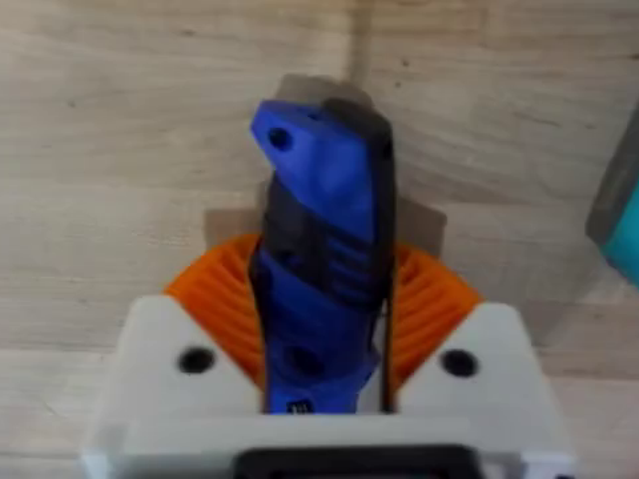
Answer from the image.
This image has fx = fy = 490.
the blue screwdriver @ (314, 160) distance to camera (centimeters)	15.8
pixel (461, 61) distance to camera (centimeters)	16.2
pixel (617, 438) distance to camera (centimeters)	26.5
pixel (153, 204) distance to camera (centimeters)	19.2
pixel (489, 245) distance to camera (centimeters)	20.0
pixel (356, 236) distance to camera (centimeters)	16.3
